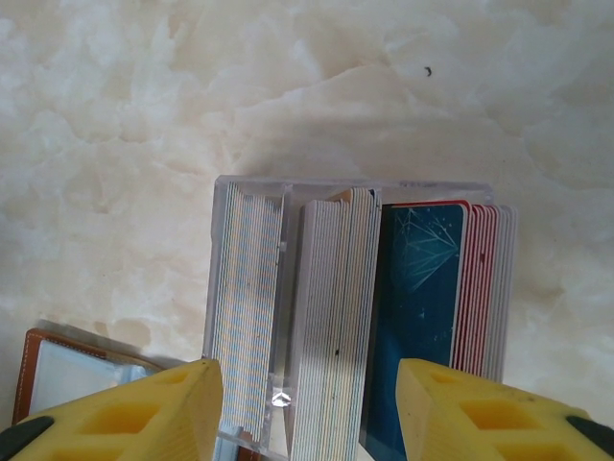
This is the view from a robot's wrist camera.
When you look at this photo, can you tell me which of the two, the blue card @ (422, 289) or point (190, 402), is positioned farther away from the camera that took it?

blue card @ (422, 289)

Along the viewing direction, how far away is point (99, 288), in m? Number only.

0.222

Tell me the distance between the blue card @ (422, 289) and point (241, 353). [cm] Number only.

6.7

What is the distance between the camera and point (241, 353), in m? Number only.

0.133

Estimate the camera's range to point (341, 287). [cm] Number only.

11.5

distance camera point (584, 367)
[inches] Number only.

6.2

